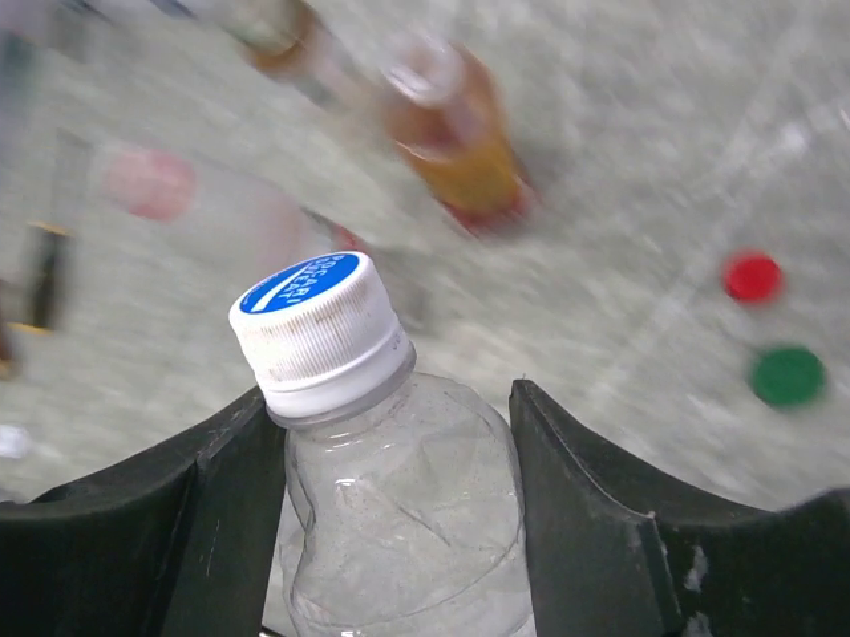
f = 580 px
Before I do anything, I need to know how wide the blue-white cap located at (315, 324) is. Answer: 0.030 m
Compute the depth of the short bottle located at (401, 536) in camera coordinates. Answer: 0.117 m
